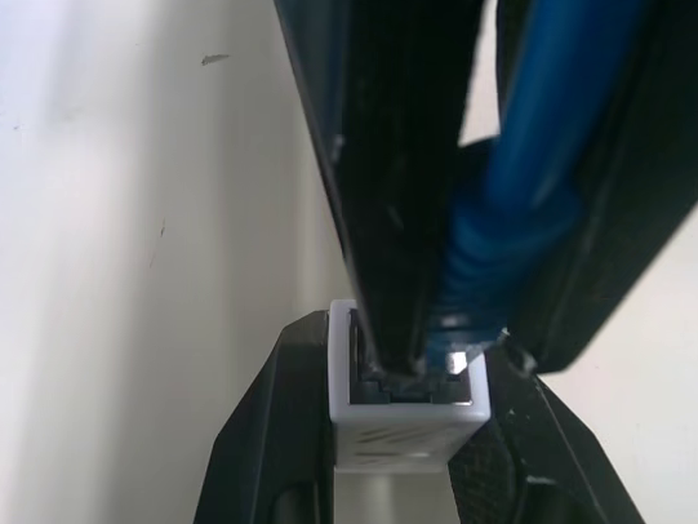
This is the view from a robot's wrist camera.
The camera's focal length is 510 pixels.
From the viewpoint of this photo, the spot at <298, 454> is 6.0 centimetres away.
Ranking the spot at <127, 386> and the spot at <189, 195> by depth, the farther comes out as the spot at <189, 195>.
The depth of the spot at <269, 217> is 12.1 centimetres.
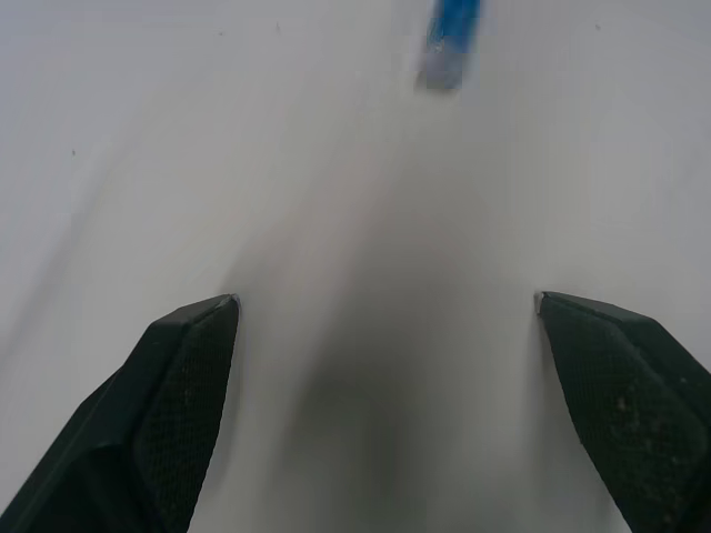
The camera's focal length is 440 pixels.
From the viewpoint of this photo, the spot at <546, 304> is 9.4 centimetres away.
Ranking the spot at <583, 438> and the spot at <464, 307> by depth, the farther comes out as the spot at <464, 307>.
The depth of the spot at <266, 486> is 9.2 centimetres.
